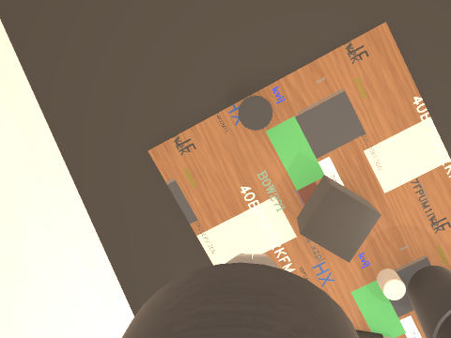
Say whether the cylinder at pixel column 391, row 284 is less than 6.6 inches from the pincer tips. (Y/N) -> N
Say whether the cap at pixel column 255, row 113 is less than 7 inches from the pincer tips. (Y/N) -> N
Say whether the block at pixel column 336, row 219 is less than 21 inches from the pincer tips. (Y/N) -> Y
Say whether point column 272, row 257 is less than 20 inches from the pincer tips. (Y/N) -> Y
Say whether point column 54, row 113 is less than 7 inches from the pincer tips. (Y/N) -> N
